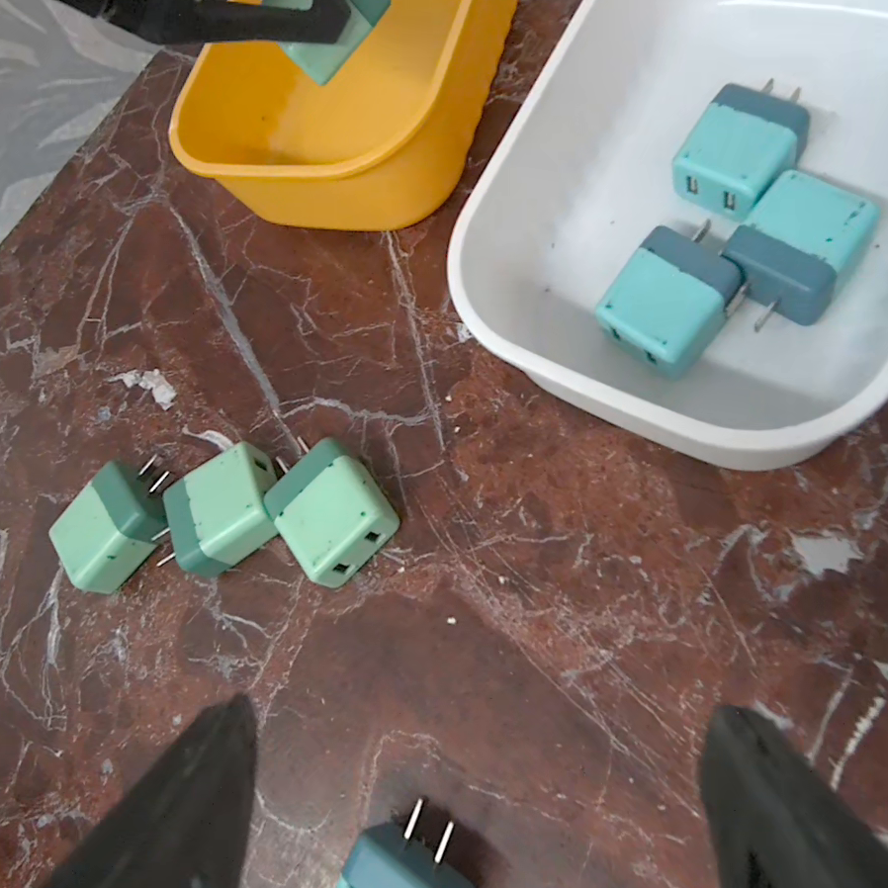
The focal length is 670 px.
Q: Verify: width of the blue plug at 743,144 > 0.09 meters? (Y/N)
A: N.
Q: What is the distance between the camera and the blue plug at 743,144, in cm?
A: 28.2 centimeters.
